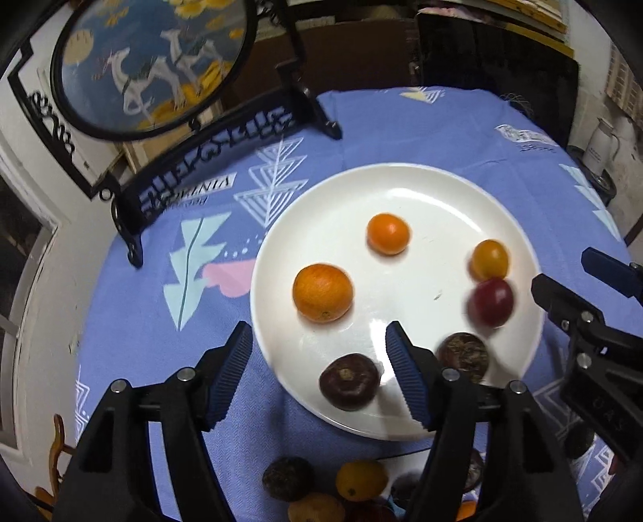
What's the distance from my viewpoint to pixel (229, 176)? roughly 36.1 cm
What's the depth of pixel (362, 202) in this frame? roughly 25.3 cm
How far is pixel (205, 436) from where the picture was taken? roughly 17.0 cm
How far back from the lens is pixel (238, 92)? roughly 84.8 cm
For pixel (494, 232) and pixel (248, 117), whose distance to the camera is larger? pixel (248, 117)
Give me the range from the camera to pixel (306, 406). roughly 14.3 cm
